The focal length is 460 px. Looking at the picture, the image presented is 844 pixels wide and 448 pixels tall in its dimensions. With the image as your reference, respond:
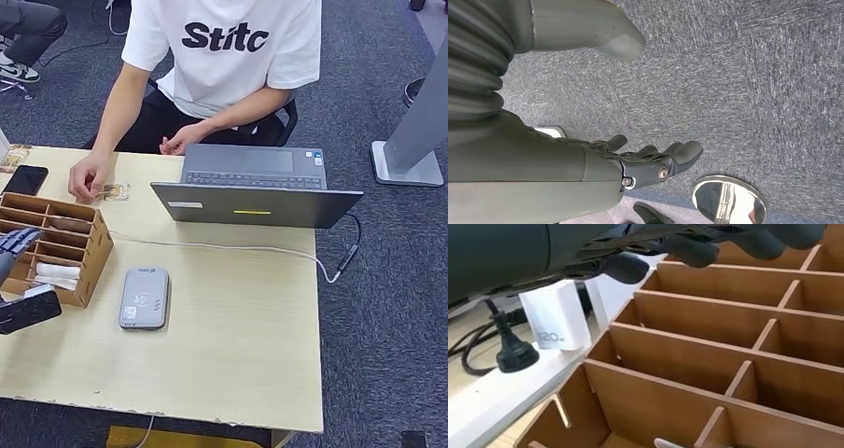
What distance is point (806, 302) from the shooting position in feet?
0.726

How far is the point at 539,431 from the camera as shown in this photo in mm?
240

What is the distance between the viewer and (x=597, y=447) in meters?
0.264

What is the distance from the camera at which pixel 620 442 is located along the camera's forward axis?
0.863 ft

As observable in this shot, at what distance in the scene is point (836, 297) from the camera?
0.210 meters

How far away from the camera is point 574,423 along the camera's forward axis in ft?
0.833

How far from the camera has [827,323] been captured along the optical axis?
19.3cm

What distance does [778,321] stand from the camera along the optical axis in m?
0.209
